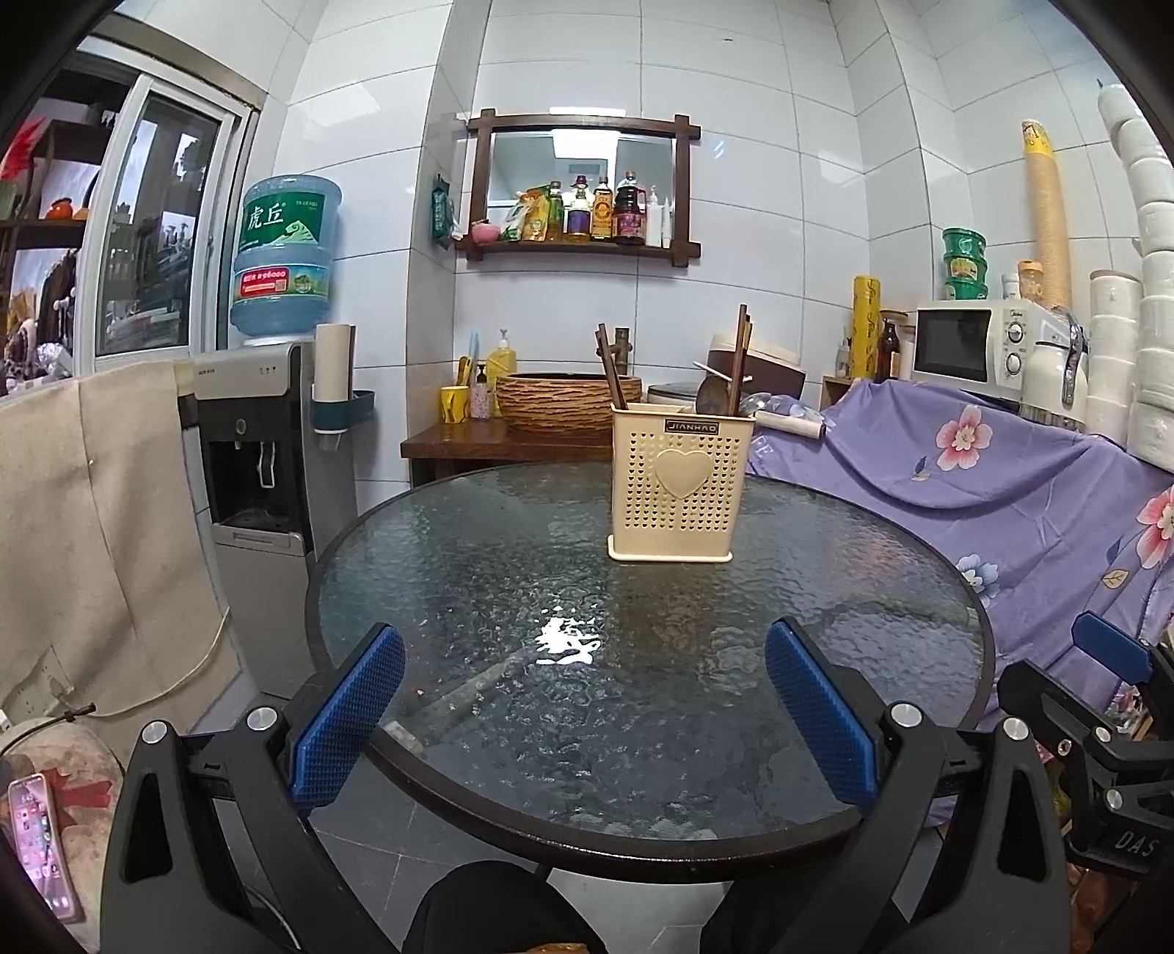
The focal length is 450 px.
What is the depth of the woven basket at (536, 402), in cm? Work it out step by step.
Real size ≈ 14.1 cm
Opposite edges: (553, 373), (553, 433)
Size in the image = 433 - 373 = 60 px
Distance from the camera = focal length × real size / size in the image = 450 × 14.1 / 60 = 105.8 cm
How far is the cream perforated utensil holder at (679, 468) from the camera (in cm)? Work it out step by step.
Real size ≈ 13.2 cm
Opposite edges: (613, 481), (742, 486)
Size in the image = √((742 - 613)² + (486 - 481)²) = 129 px
Distance from the camera = focal length × real size / size in the image = 450 × 13.2 / 129 = 46.0 cm
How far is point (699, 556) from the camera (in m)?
0.46
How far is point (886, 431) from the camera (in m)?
0.98
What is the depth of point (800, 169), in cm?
118.0
